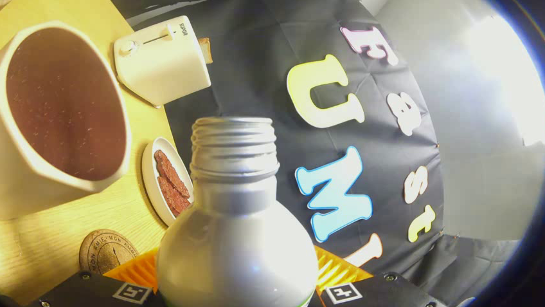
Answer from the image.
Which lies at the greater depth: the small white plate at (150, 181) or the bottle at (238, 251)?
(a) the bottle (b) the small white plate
(b) the small white plate

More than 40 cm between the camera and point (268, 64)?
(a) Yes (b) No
(a) Yes

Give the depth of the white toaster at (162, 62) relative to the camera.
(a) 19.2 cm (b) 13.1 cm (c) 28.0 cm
(c) 28.0 cm

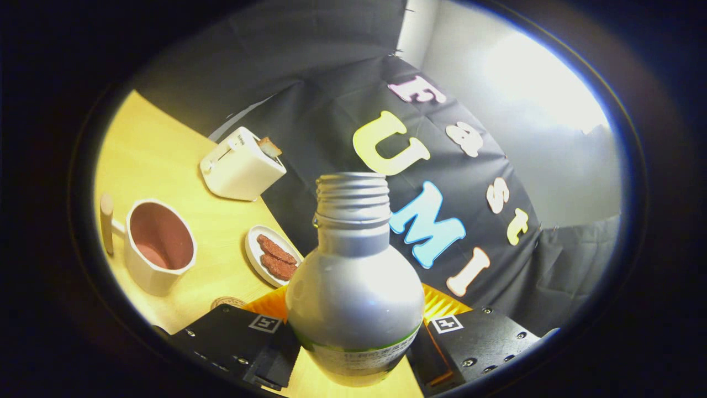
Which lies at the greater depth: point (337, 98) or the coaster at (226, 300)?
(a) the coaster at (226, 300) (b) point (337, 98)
(b) point (337, 98)

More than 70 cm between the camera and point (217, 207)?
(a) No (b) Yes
(a) No

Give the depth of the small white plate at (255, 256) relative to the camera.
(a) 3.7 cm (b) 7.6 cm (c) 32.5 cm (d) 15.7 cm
(c) 32.5 cm

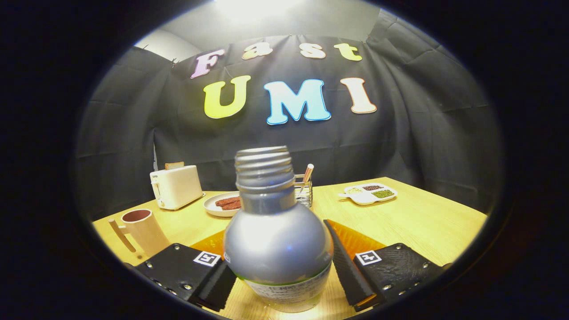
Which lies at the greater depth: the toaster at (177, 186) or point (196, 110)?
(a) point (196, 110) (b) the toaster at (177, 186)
(a) point (196, 110)

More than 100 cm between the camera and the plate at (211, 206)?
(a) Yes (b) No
(b) No

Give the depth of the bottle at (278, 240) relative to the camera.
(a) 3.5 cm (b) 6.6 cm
(b) 6.6 cm

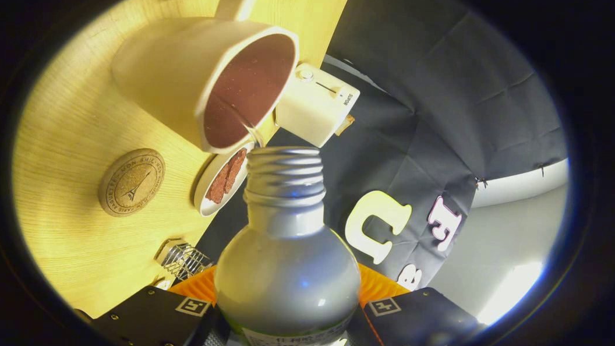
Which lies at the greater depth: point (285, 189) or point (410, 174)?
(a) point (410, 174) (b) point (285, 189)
(a) point (410, 174)

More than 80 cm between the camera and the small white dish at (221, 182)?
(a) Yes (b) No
(b) No

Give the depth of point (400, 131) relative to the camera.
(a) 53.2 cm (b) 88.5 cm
(b) 88.5 cm

